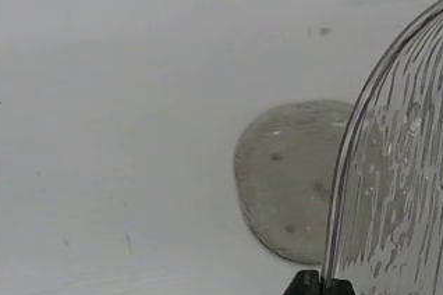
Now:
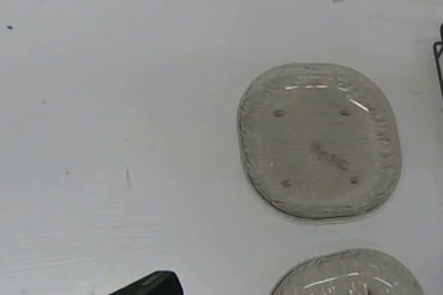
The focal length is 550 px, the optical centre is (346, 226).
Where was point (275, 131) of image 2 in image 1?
[273, 176]
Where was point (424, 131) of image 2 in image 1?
hidden
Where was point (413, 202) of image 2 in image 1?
hidden
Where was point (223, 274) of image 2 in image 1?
out of view
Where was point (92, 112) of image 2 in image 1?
[86, 178]
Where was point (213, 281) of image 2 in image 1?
out of view
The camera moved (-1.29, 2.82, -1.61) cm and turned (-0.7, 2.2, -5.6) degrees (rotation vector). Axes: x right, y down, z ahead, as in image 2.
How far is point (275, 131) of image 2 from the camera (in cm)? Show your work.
Match in image 1: (273, 176)
Lens distortion: small
Without the rotation = (273, 176) rotated by (0.7, -2.2, 5.6) degrees = (257, 161)
Disparity in y = 161 - 131 = 30 px
Pixels from centre = 161 - 226 = -65 px
Depth = (focal length × move down - pixels from centre × move ahead) / disparity = (550 × 2.82 - (-65) × (-1.61)) / 30 = (1551 - 104.65) / 30 = 1446.35 / 30 = 48.2 cm
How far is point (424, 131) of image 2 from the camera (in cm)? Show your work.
Match in image 1: hidden, so can't triangulate
Estimated depth ≈ 53.1 cm
